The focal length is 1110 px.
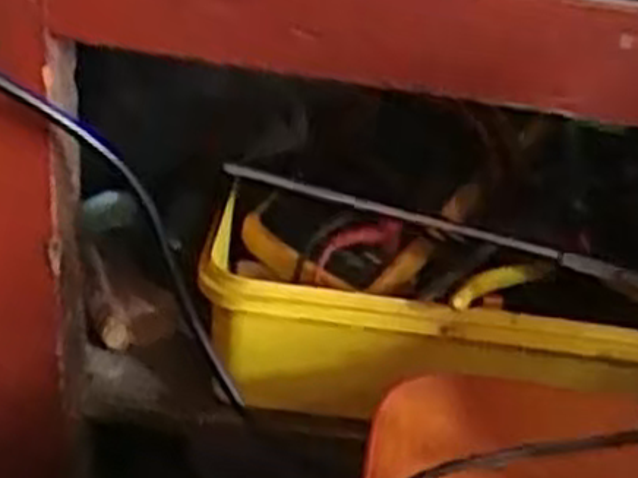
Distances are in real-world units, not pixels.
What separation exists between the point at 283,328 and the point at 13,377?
4.94 inches

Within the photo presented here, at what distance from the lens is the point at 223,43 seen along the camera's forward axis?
0.438m

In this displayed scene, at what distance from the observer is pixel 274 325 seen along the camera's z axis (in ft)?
1.714

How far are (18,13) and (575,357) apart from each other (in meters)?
0.286

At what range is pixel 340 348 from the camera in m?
0.528

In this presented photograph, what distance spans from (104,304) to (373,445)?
0.596ft

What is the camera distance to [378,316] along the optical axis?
51.5 centimetres

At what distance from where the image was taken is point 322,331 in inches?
20.60

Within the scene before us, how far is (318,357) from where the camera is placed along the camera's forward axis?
533mm

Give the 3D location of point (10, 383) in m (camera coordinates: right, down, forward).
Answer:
(-0.141, 0.067, 0.531)

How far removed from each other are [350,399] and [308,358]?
0.103 feet

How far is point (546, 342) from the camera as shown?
1.702ft

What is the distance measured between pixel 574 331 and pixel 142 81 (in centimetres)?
28.2

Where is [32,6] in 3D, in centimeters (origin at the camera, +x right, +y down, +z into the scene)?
(-10.6, -8.7, 43.3)

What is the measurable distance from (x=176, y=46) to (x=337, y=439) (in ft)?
0.703

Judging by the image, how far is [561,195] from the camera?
607 mm

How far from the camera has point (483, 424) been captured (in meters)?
0.466

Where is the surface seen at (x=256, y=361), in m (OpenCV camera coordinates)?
(-0.029, 0.059, 0.537)
